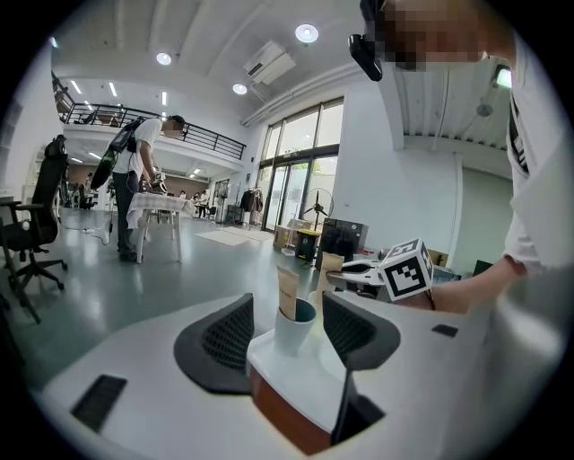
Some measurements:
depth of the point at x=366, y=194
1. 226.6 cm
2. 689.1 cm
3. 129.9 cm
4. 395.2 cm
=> 1
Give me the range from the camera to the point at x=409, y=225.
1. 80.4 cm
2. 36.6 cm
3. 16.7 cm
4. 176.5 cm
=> 4
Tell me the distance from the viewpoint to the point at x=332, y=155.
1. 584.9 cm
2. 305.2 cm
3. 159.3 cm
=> 2
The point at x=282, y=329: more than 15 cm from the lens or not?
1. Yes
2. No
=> 1
